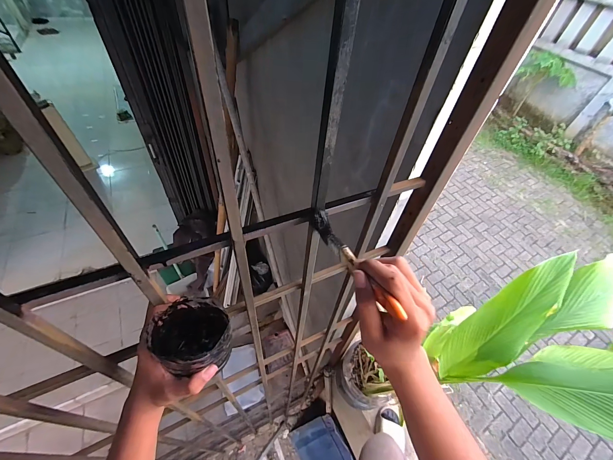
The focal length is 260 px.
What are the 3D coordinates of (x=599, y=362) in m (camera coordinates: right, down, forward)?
(0.627, 0.283, 0.567)

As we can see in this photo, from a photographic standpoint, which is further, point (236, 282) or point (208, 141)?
point (236, 282)

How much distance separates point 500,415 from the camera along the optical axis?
194.6cm

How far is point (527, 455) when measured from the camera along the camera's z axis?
5.974 ft

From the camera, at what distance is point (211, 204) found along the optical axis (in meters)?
1.984

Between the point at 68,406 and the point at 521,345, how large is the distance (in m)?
2.261

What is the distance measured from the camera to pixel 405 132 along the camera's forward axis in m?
0.327

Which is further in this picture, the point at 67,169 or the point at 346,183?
the point at 346,183

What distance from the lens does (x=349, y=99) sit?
26.56 inches

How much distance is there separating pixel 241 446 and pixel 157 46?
2.337 m

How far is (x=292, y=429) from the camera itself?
1.812 m

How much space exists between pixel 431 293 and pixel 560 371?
212.4 centimetres

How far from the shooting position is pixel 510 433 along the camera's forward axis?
1888mm

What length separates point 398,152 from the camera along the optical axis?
0.348 metres

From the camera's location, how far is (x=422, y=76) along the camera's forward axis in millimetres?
283

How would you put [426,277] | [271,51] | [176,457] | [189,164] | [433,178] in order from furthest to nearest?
1. [426,277]
2. [189,164]
3. [176,457]
4. [271,51]
5. [433,178]

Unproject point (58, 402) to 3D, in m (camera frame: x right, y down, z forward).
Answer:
(-1.422, 0.987, 1.514)

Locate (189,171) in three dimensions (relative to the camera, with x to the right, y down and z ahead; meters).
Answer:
(-0.802, -0.400, 1.808)

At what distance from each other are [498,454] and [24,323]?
8.818 feet

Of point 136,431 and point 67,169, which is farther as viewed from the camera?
point 136,431

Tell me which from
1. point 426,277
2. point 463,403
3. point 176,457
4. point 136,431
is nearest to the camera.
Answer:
point 136,431

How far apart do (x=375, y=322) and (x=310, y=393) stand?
6.084ft

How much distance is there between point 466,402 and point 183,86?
2.862 meters
